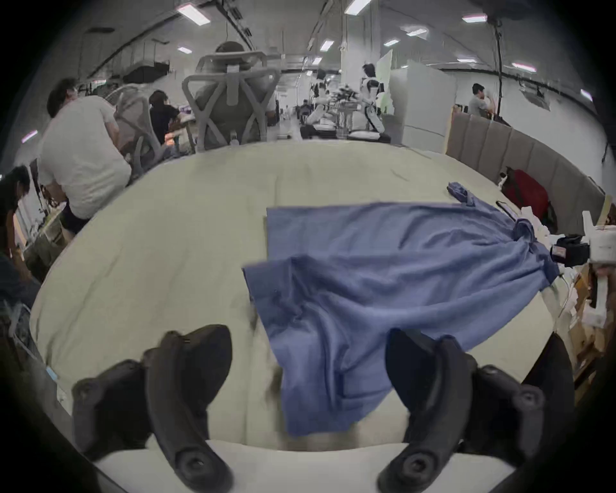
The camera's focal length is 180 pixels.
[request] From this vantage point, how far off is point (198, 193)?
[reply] 39.5 centimetres.
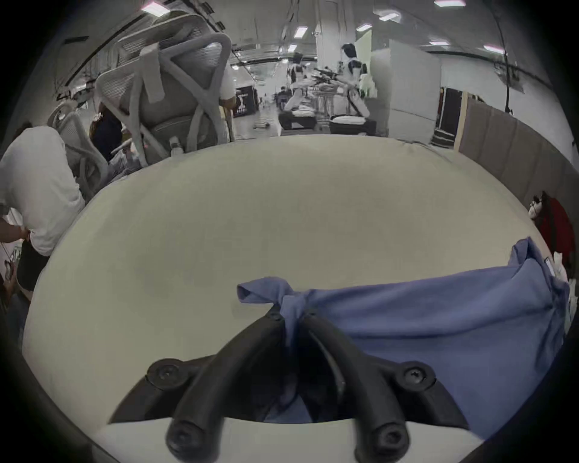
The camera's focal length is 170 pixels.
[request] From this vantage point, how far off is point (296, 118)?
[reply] 266.5 centimetres.
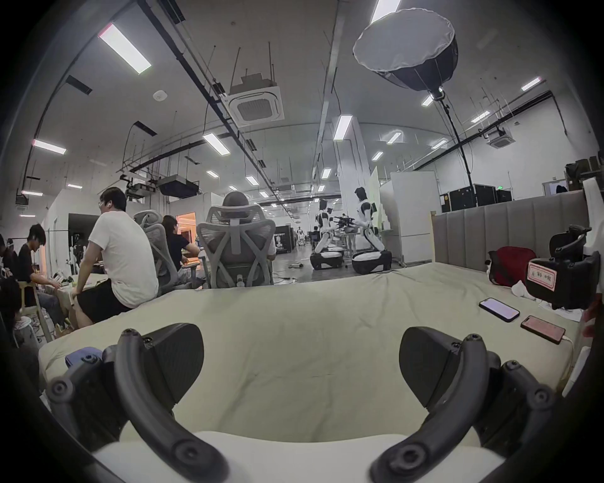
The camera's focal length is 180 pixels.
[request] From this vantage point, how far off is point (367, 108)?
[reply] 480.8 centimetres.
